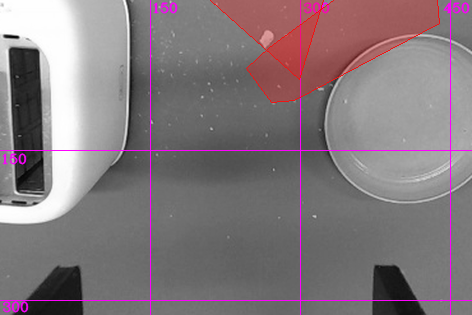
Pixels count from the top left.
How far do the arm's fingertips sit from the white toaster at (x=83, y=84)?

30.1 centimeters.

